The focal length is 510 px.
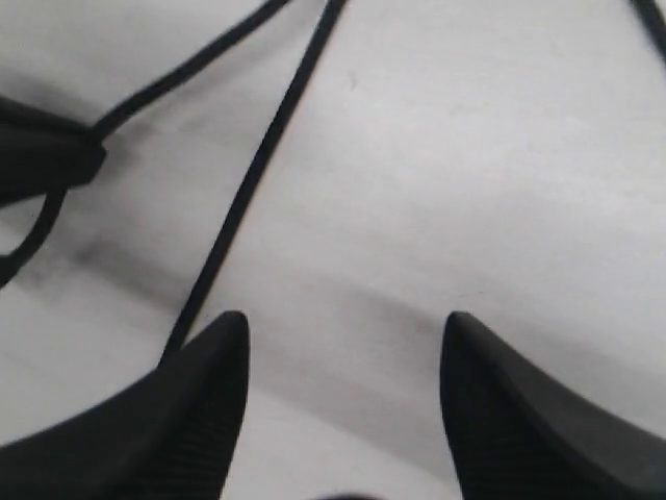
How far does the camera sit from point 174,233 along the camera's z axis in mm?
242

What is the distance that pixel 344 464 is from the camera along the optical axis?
0.223 metres

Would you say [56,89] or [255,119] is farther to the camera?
[56,89]

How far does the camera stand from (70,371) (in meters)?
0.262

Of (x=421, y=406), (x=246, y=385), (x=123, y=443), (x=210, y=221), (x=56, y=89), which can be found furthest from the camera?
(x=56, y=89)

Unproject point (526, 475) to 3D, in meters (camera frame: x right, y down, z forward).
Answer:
(0.027, 0.035, 0.073)

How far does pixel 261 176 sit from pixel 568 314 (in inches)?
5.38

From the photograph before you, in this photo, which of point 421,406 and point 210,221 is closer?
point 421,406

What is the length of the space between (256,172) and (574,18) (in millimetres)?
139

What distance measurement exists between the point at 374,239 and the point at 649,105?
112 mm

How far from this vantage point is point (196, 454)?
82mm

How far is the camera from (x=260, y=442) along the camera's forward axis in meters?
0.234

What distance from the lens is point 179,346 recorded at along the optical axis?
24.4cm

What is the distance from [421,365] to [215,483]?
0.130 metres

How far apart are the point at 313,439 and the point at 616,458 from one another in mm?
182

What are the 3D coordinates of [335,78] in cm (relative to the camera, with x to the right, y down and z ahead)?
(0.2, -6.3, 21.7)

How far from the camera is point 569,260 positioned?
0.194 meters

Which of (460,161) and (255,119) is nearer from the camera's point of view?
(460,161)

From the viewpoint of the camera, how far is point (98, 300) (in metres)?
0.256

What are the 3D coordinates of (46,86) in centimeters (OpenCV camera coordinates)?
(-14.3, -7.1, 26.0)

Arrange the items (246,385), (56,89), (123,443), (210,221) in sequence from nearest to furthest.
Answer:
(123,443) → (246,385) → (210,221) → (56,89)

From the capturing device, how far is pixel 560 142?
0.636 ft

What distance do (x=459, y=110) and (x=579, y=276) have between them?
7.8cm
